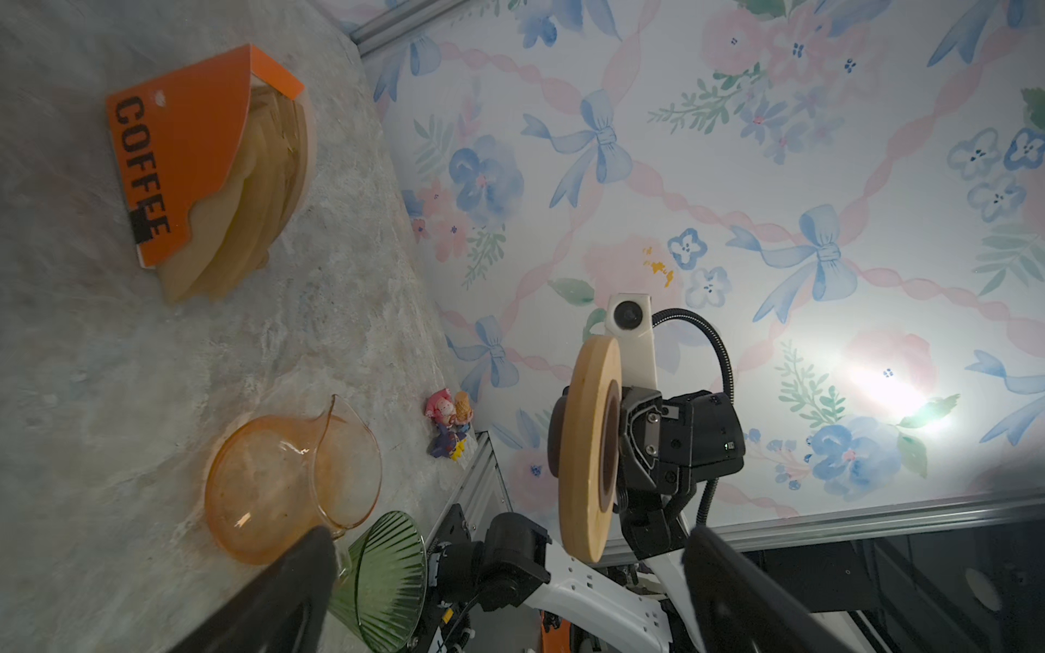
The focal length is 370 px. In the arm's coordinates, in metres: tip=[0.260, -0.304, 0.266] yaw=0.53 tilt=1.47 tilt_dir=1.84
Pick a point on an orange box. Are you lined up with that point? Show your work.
Orange box: pixel (179, 116)
Going straight down, the gripper lands: left of the image
Error right in the image ≈ -0.113 m (measured in the arm's xy plane; from this camera angle, the point appears right of the landing spot)
Error up in the image ≈ 0.238 m
Image right, in the arm's axes = (cos(yaw), sin(yaw)) = (cos(0.53), sin(0.53)) = (0.863, 0.506)
Image up, in the arm's axes = (-sin(yaw), cos(yaw)) = (-0.506, 0.863)
Move = error right · image right + error up · image up = -0.113 · (0.863, 0.506) + 0.238 · (-0.506, 0.863) = (-0.218, 0.148) m
New position = tip + move = (0.260, -0.304) + (-0.218, 0.148) = (0.042, -0.156) m
Length of the move = √((-0.218)² + 0.148²) = 0.263 m
Lined up (within 0.02 m)? 0.263 ≥ 0.02, so no
